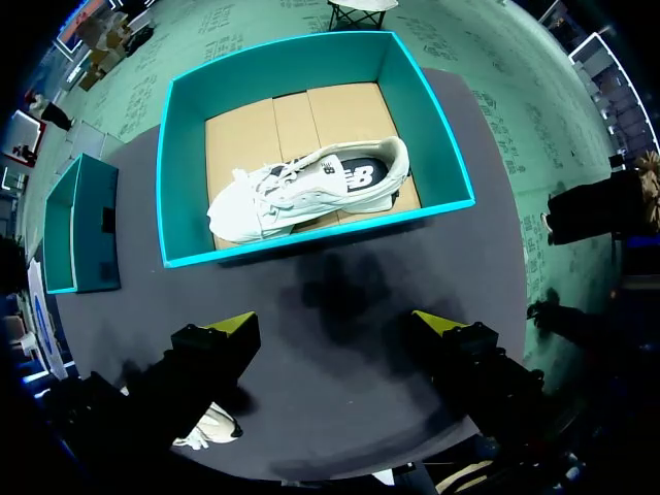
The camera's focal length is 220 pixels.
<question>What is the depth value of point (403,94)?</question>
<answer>Around 280 mm</answer>
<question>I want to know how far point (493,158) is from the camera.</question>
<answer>Around 370 mm</answer>
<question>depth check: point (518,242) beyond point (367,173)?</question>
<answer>Yes</answer>
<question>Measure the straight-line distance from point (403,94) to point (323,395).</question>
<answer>Around 532 mm</answer>
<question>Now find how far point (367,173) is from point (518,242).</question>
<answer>Around 379 mm</answer>
